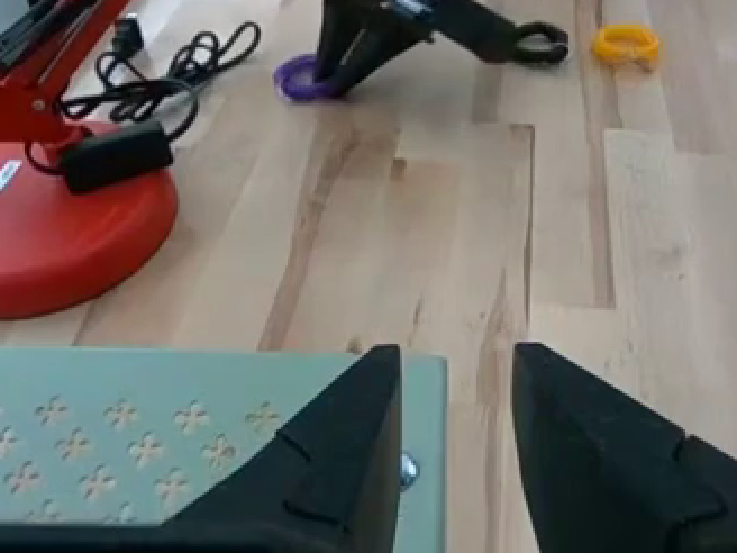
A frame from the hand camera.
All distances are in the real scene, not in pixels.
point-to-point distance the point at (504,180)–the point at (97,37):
0.24 metres
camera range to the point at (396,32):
0.48 metres
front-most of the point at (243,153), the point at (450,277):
the point at (450,277)
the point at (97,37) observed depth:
0.38 metres
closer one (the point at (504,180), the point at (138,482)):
the point at (138,482)
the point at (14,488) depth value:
0.15 metres
